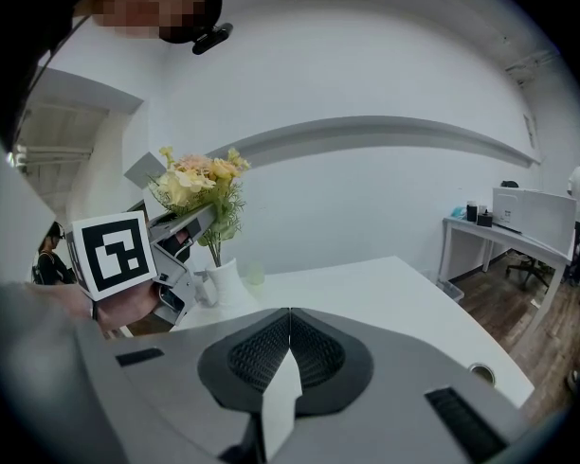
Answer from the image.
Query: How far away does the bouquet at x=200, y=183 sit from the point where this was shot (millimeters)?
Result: From the lens, the bouquet at x=200, y=183 is about 171 mm away.
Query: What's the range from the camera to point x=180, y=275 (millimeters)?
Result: The distance between the camera and point x=180, y=275 comes out to 135 mm.
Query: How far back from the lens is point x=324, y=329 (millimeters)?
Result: From where the picture was taken, point x=324, y=329 is about 74 mm away.
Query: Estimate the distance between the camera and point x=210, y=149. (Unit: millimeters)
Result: The scene depth at point x=210, y=149 is 785 mm.
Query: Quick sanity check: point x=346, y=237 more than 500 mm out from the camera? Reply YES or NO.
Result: YES
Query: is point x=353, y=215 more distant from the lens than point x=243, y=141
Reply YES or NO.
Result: YES
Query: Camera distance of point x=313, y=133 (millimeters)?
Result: Point x=313, y=133 is at a depth of 825 mm.
